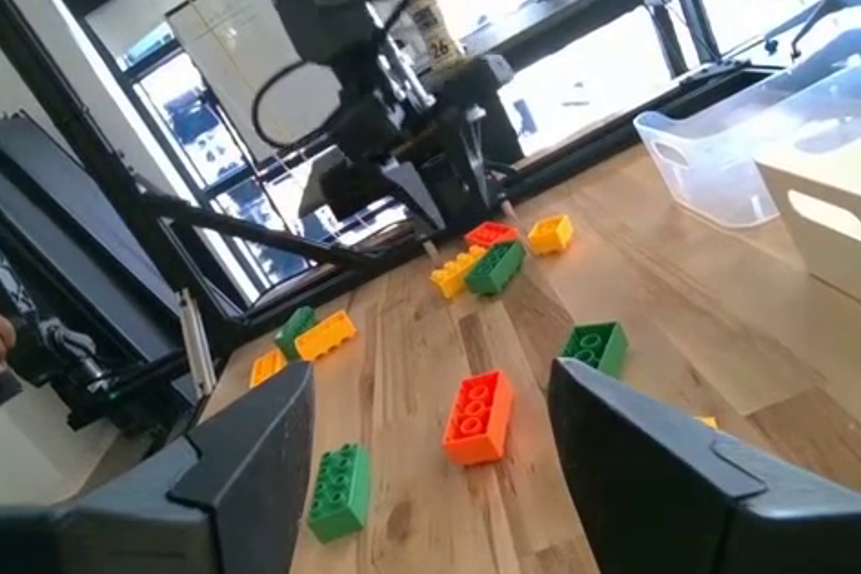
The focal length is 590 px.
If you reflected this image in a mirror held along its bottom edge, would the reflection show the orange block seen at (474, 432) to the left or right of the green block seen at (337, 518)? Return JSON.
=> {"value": "right"}
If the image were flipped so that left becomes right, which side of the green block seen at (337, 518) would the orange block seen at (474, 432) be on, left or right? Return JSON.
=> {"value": "left"}
